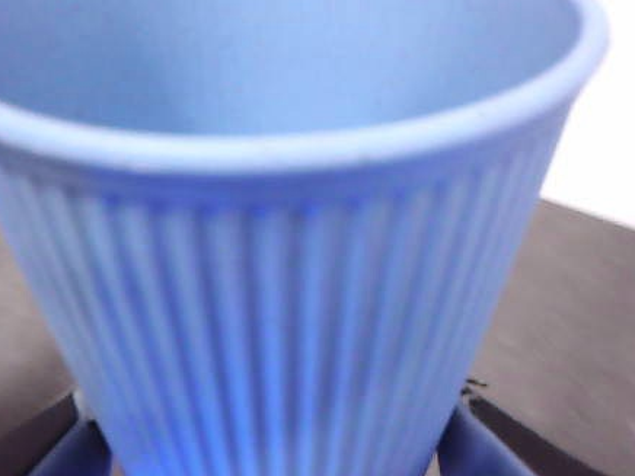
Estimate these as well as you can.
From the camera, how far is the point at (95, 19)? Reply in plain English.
The depth of the point at (95, 19) is 9.7cm.

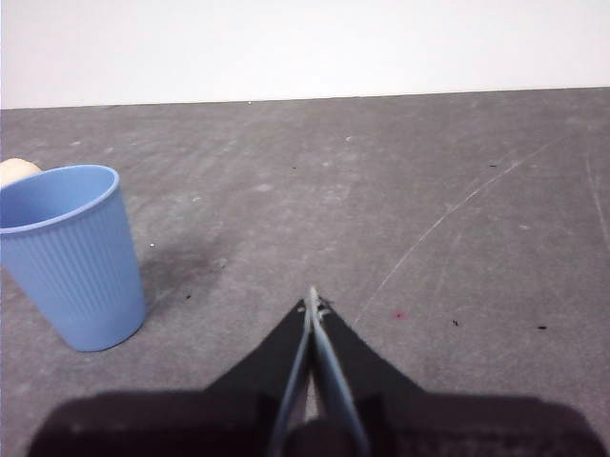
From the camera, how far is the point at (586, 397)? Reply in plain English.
The depth of the point at (586, 397) is 22.9cm.

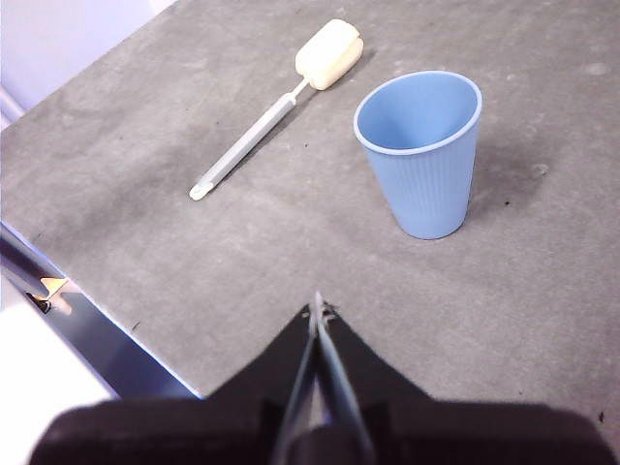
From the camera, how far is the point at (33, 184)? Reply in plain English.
The depth of the point at (33, 184) is 58.0cm.

